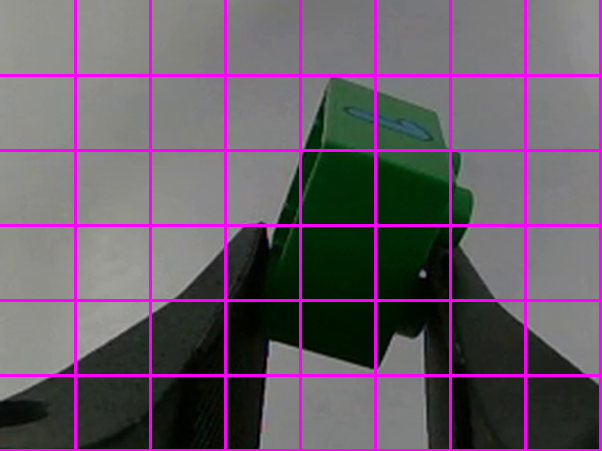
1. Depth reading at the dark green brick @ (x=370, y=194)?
approximately 4.5 inches
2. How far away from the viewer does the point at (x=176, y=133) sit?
approximately 10.8 inches
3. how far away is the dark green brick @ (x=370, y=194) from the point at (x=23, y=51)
approximately 6.8 inches
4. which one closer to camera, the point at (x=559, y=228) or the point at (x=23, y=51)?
the point at (x=23, y=51)
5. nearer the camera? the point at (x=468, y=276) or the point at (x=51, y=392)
the point at (x=51, y=392)
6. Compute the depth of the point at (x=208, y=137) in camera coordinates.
approximately 10.9 inches
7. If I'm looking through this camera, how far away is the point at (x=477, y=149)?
approximately 11.7 inches
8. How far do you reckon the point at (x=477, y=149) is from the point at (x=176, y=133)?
approximately 3.9 inches
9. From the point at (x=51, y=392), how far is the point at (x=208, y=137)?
approximately 7.7 inches
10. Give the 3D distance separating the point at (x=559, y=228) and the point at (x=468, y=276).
approximately 8.2 inches
